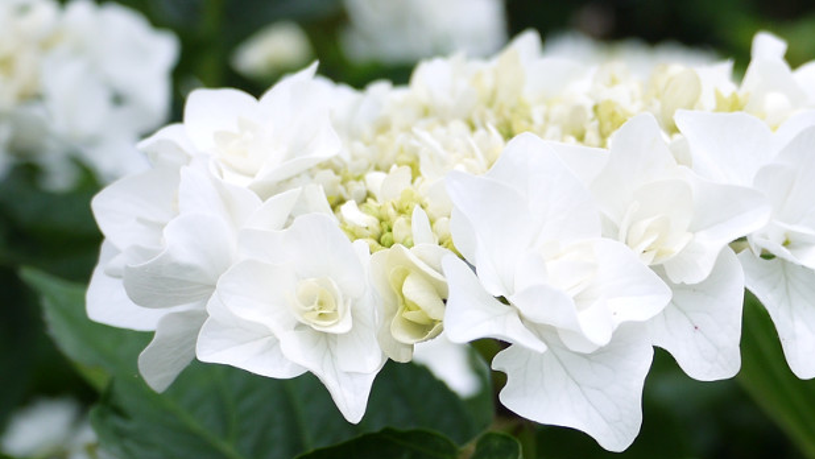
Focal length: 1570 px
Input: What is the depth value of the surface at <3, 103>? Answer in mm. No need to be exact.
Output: 448 mm, roughly.
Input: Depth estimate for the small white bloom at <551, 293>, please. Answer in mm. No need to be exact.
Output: Around 252 mm.
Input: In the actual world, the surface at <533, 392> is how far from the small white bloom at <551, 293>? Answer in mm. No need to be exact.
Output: Straight line: 17 mm.
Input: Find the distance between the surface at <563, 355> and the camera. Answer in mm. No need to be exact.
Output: I'd say 262 mm.
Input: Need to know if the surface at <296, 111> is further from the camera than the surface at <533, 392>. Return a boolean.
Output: true
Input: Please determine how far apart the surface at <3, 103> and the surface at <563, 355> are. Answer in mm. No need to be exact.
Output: Looks like 254 mm.
